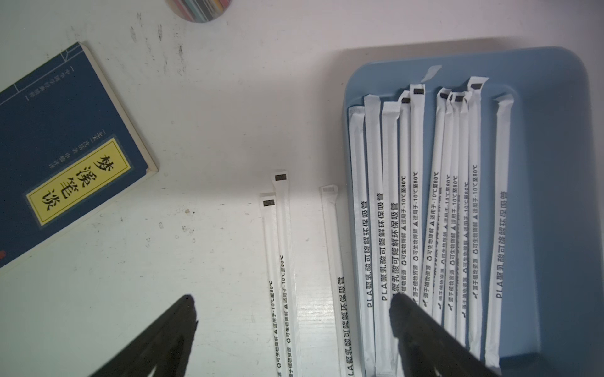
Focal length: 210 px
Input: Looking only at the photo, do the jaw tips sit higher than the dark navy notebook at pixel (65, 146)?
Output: No.
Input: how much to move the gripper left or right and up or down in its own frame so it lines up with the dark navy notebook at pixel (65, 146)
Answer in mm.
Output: Move the gripper 207 mm to the left and 32 mm up.
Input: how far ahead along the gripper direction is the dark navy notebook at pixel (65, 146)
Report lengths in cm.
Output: 12.0 cm along the approach axis.
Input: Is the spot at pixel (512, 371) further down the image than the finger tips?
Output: Yes.
